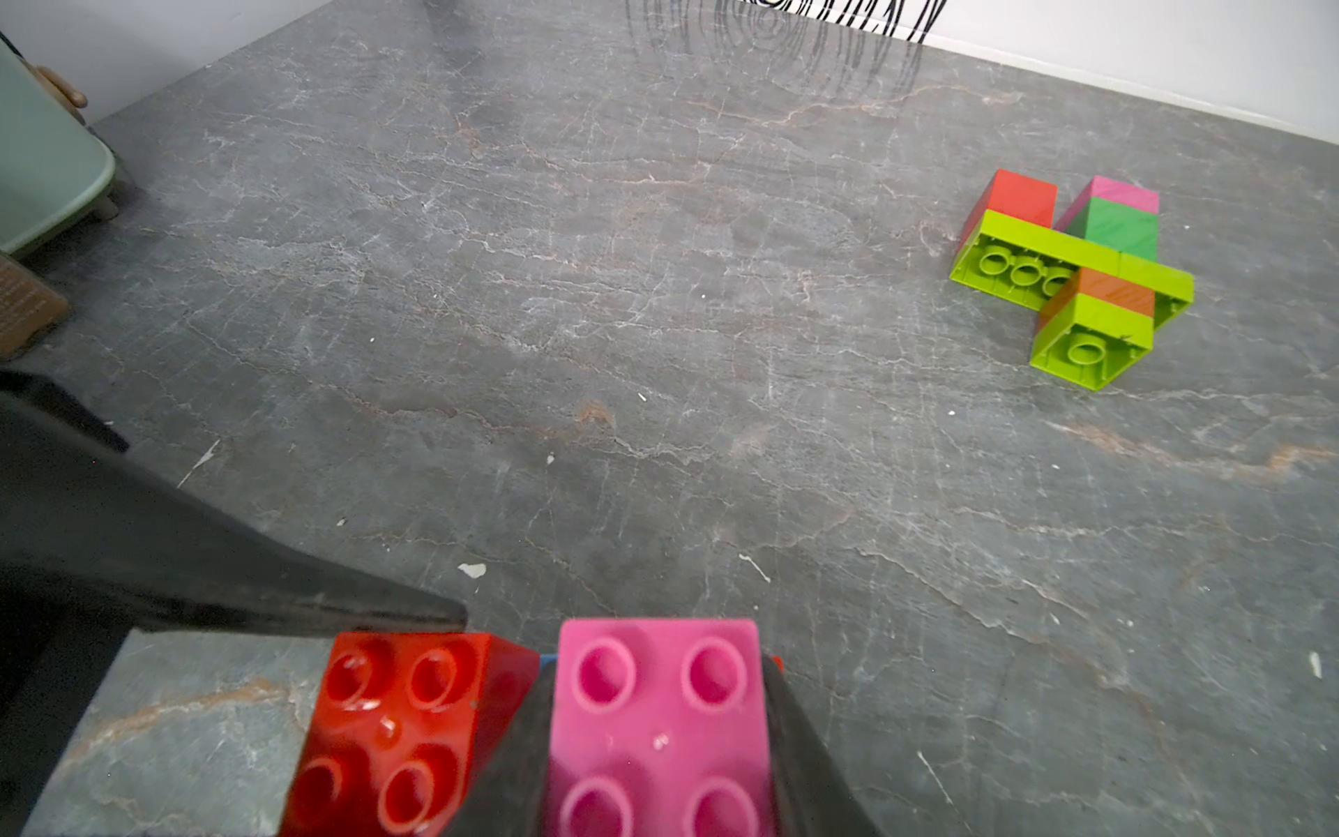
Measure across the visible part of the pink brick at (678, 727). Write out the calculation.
Actual size ~ 3.1 cm
Edge pixels: (551, 727), (769, 727)
Apparent size = 769 - 551 = 218 px
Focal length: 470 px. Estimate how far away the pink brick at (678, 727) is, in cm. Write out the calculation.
Distance = focal length * actual size / apparent size = 470 * 3.1 / 218 = 6.7 cm
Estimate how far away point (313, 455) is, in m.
0.220
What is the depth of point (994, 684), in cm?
17.2
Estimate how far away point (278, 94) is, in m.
0.379
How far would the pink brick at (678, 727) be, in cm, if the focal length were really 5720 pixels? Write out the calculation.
Distance = focal length * actual size / apparent size = 5720 * 3.1 / 218 = 81.3 cm
